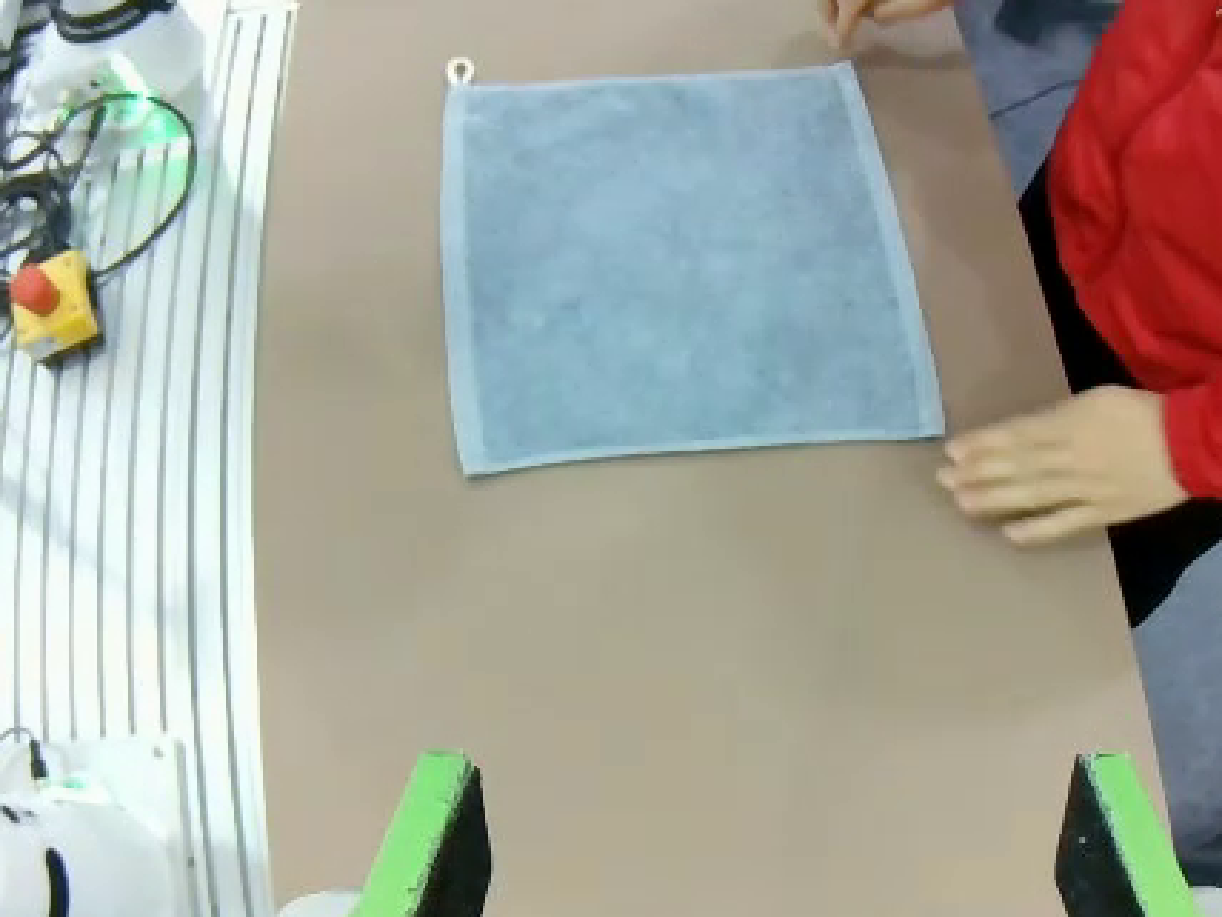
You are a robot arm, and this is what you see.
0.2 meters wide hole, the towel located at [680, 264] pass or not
no
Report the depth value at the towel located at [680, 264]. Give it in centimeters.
approximately 75.4 centimeters
